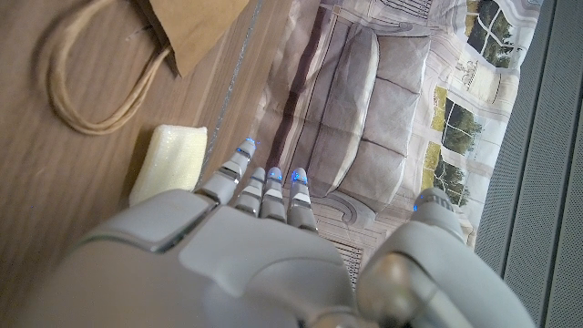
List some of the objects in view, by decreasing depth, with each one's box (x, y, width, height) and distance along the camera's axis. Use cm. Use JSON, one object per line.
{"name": "printed fabric sheet", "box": [251, 0, 291, 231], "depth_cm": 59.2}
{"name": "pale yellow sponge", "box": [129, 125, 78, 81], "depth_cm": 19.4}
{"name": "brown paper bag", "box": [149, 0, 99, 77], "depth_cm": 16.8}

